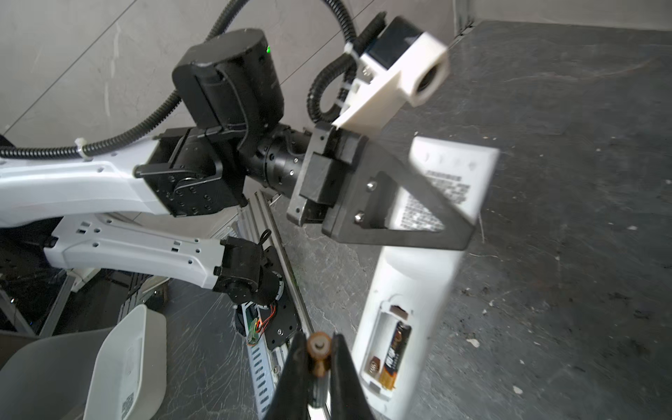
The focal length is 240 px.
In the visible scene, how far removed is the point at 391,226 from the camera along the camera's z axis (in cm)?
16.2

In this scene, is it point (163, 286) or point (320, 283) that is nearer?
point (320, 283)

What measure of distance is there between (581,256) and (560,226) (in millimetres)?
39

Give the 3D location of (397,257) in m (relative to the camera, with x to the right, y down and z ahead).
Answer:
(0.051, 0.030, 0.160)

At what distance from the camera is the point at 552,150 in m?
0.354

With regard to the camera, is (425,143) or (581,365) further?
(581,365)

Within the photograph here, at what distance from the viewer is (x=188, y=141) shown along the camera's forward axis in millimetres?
209

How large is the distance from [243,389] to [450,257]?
1.407 ft

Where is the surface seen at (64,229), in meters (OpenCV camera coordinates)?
(-0.305, 0.021, 0.279)

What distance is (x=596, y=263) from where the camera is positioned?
0.886ft

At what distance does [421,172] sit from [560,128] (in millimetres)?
384

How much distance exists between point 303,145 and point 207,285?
0.286 metres

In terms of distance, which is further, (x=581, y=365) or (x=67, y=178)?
(x=581, y=365)

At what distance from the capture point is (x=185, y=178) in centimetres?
20.2

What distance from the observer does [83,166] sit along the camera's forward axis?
20.8cm

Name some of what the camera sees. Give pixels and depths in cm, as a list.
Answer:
- remote control (410,291): 15.5 cm
- batteries (396,358): 15.9 cm

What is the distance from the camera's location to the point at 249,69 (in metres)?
0.158

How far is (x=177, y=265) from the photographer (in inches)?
13.20
